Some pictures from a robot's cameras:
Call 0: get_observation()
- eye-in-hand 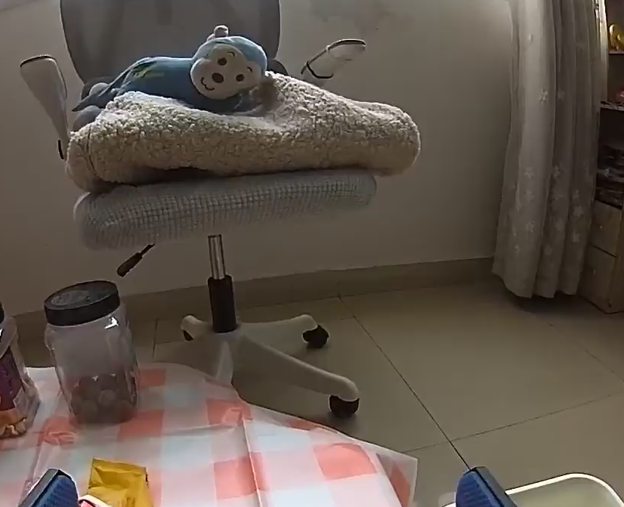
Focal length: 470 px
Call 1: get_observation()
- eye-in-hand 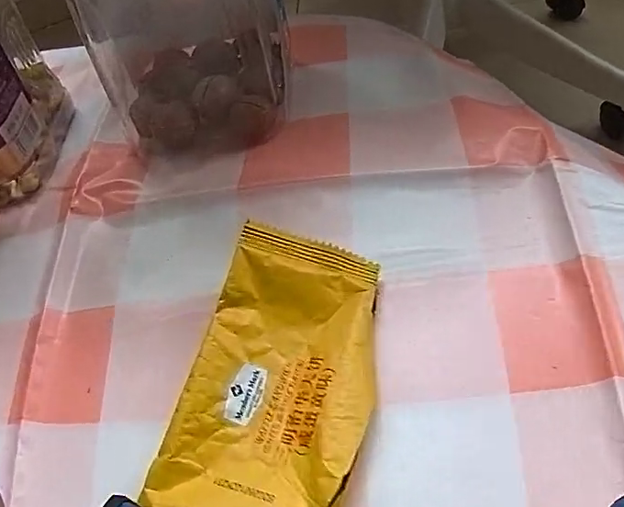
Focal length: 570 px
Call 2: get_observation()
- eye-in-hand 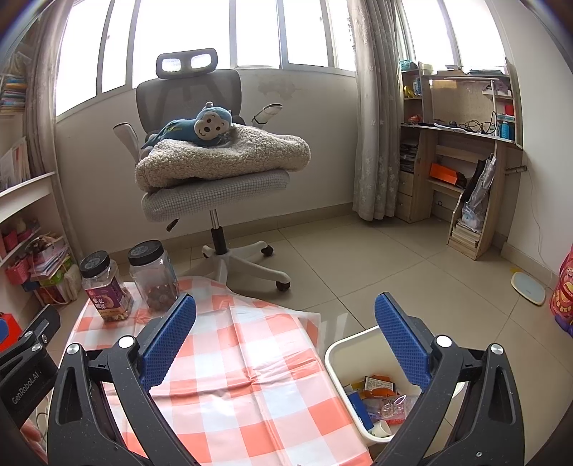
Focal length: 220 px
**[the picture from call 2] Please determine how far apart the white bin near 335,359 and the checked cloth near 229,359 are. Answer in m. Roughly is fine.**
Around 0.20 m, point to point.

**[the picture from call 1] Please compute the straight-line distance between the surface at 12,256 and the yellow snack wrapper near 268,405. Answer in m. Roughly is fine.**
Approximately 0.19 m.

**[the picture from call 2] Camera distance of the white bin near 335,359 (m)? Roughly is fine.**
It's roughly 0.38 m from the lens.

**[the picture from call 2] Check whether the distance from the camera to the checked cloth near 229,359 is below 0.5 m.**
yep

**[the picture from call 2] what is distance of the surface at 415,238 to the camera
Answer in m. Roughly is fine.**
I'd say 1.27 m.

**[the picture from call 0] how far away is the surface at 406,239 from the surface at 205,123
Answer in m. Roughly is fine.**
Looks like 1.07 m.

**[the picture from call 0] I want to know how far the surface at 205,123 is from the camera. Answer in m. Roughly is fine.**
Estimated at 0.63 m.

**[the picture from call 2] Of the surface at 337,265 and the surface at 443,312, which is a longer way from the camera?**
That's the surface at 337,265.

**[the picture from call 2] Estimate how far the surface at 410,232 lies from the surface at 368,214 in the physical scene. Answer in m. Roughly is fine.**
About 0.32 m apart.

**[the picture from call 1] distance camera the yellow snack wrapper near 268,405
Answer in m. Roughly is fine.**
The camera is 0.21 m from the yellow snack wrapper near 268,405.

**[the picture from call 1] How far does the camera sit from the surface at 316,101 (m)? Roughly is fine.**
0.32 m from the camera.

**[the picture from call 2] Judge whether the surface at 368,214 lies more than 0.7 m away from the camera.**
yep

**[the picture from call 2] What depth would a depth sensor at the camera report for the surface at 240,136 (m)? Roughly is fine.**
The surface at 240,136 sits about 0.64 m away.

